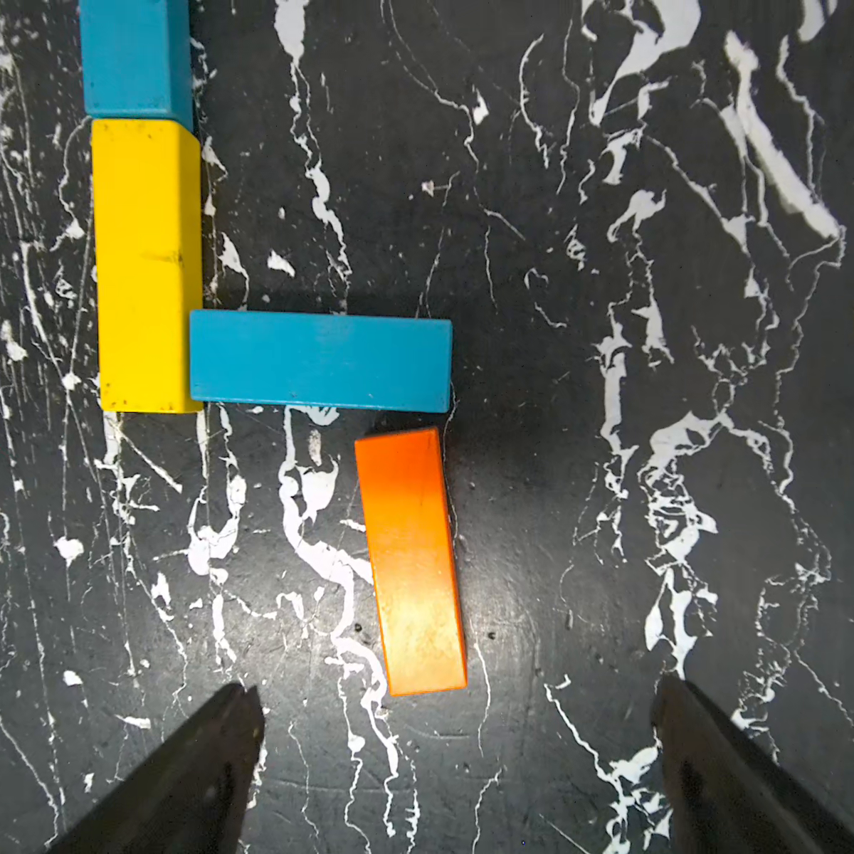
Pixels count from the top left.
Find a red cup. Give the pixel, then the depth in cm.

This photo doesn't show any red cup.

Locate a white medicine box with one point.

I can't see the white medicine box here.

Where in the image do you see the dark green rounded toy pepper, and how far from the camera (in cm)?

I can't tell, because I don't see any dark green rounded toy pepper.

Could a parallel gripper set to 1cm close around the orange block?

no

